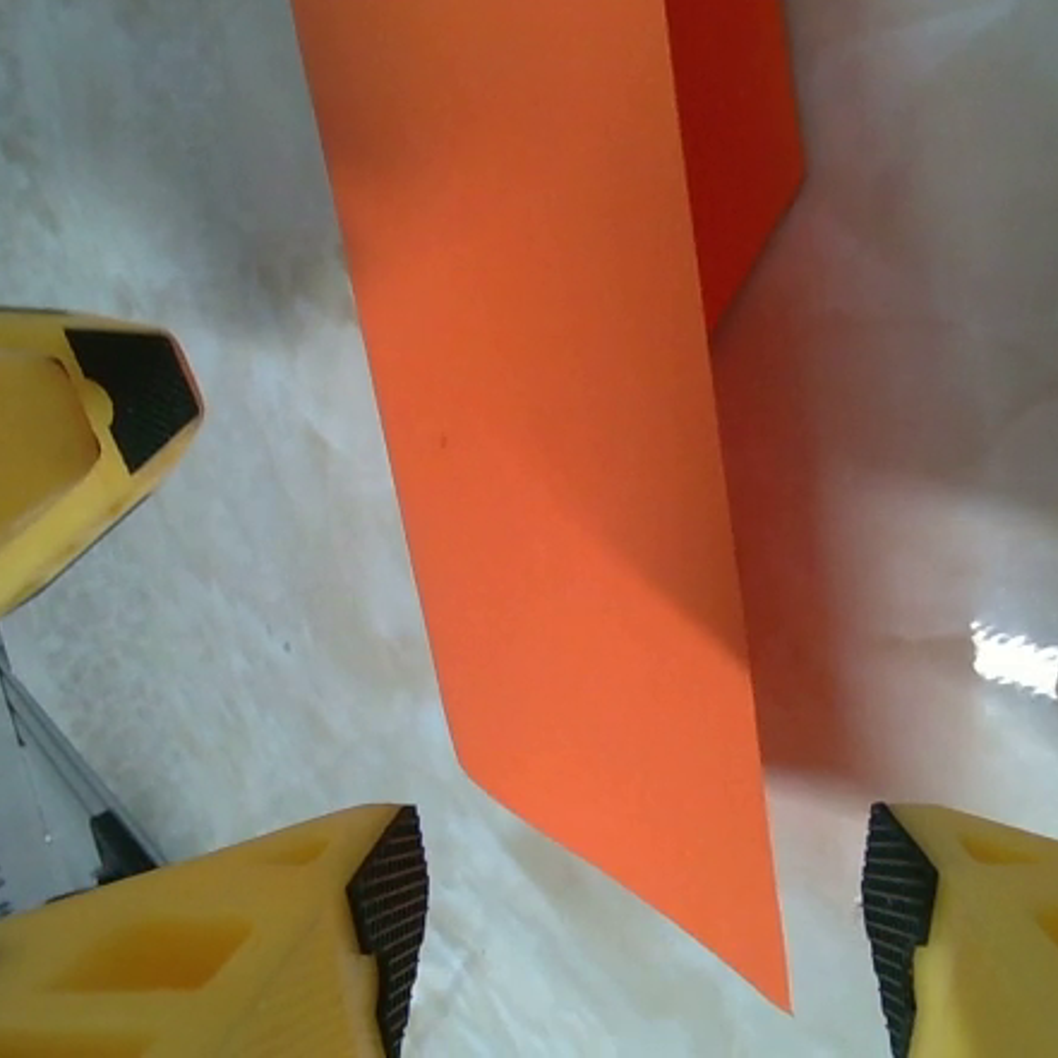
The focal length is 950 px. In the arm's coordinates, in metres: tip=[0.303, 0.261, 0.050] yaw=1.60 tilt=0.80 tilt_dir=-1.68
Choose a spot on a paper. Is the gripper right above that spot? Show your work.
Paper: pixel (536, 260)
Spot straight below the gripper: (868, 695)
Offset right in the image: about -0.043 m
Offset up in the image: about 0.051 m
Image right, in the arm's axes = (cos(yaw), sin(yaw)) = (cos(1.60), sin(1.60)) = (-0.029, 1.000)
Image up, in the arm's axes = (-sin(yaw), cos(yaw)) = (-1.000, -0.029)
Move = offset right * image right + offset up * image up = -0.043 * (-0.029, 1.000) + 0.051 * (-1.000, -0.029) = (-0.050, -0.044) m
Goal = tip + move = (0.303, 0.261) + (-0.050, -0.044) = (0.253, 0.217) m
Length of the move = sqrt((-0.050)^2 + (-0.044)^2) = 0.067 m
Lined up (within 0.02 m)? 0.067 >= 0.02, so no
